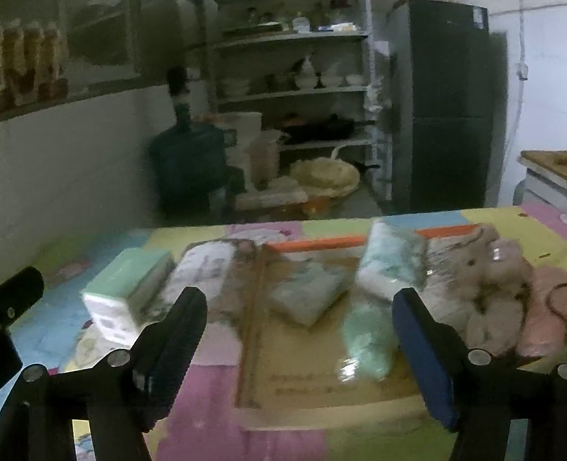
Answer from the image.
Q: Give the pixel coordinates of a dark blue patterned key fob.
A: I can't see the dark blue patterned key fob here.
